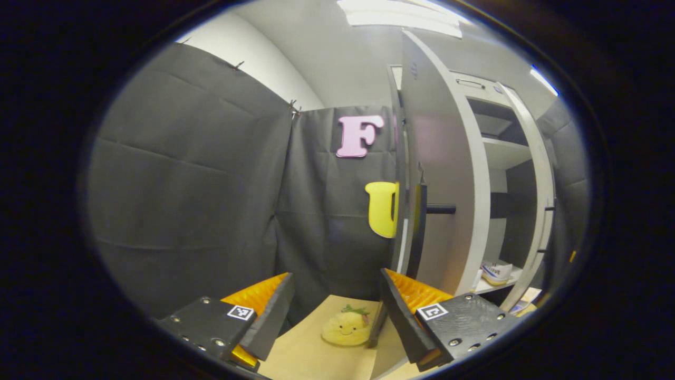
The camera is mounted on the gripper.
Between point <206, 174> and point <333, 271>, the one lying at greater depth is point <333, 271>.
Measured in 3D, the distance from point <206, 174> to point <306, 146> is 0.67 m.
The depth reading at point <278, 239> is 1.00 m.
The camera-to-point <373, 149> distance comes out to 0.99 m.
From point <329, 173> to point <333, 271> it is 0.68 m.
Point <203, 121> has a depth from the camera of 0.55 m.
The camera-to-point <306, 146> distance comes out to 1.08 m.
